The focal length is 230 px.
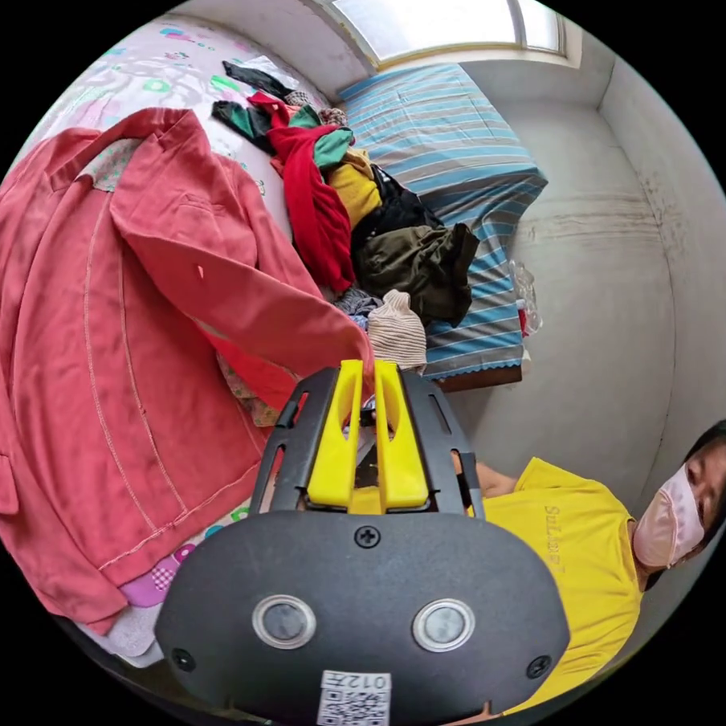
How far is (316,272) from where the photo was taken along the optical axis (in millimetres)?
555

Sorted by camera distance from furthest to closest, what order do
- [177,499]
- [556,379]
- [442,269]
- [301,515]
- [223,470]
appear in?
1. [556,379]
2. [442,269]
3. [223,470]
4. [177,499]
5. [301,515]

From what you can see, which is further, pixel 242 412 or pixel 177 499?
pixel 242 412

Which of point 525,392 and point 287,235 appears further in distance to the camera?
point 525,392

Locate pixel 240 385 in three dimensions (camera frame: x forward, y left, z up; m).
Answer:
(0.314, 0.187, -0.033)

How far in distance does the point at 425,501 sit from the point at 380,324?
1.955 feet

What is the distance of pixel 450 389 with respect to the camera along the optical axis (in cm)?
114.8

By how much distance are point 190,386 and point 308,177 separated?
20.65 inches

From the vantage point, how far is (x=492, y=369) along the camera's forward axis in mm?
1034

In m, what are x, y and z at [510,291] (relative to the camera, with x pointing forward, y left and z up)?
(0.919, -0.708, 0.342)

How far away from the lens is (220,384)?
31.0 centimetres

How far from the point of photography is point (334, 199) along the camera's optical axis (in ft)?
1.586

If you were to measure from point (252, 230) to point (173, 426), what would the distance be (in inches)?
14.97

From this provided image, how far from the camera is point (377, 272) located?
2.355 feet

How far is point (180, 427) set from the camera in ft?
0.795

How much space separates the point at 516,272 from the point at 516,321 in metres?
0.266

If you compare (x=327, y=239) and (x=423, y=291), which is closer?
(x=327, y=239)

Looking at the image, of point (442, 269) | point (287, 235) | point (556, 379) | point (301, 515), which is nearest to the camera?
point (301, 515)

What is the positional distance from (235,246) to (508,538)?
47.6 cm

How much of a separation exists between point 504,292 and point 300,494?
1179 mm

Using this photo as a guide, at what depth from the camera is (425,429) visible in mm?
81

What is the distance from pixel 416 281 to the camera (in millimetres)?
812

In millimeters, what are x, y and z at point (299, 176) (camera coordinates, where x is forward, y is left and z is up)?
(436, 155, 467)
